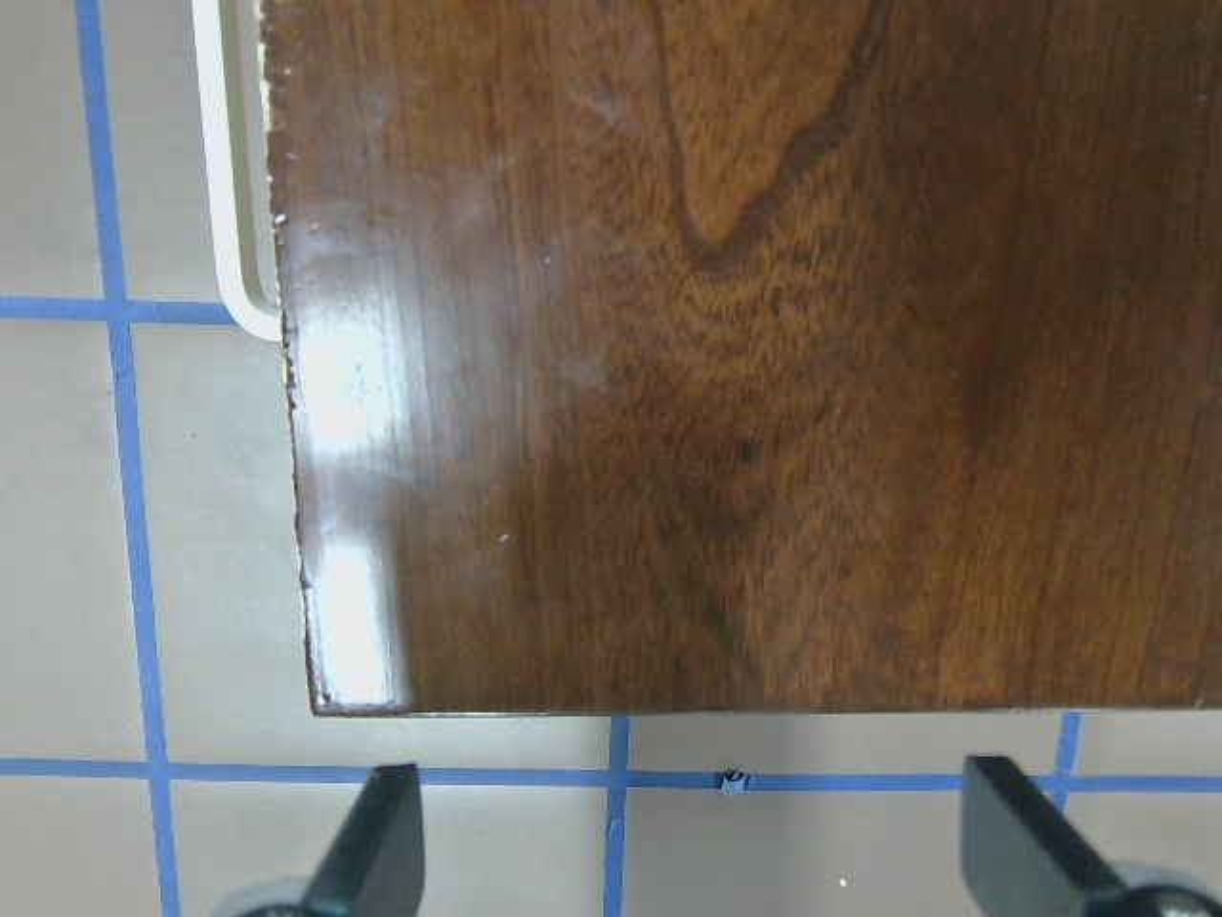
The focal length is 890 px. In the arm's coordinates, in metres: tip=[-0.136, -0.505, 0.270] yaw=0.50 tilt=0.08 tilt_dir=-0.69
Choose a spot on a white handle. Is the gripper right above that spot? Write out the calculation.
White handle: pixel (228, 191)
Spot straight below the gripper: (656, 625)
Offset right in the image ≈ -0.120 m
Offset up in the image ≈ 0.117 m
Image right, in the arm's axes = (cos(yaw), sin(yaw)) = (cos(0.50), sin(0.50)) = (0.878, 0.479)
Image up, in the arm's axes = (-sin(yaw), cos(yaw)) = (-0.479, 0.878)
Move = offset right · image right + offset up · image up = -0.120 · (0.878, 0.479) + 0.117 · (-0.479, 0.878) = (-0.161, 0.045) m
New position = tip + move = (-0.136, -0.505) + (-0.161, 0.045) = (-0.297, -0.460) m
Length of the move = √((-0.161)² + 0.045²) = 0.167 m
Lined up (within 0.02 m)? 0.167 ≥ 0.02, so no
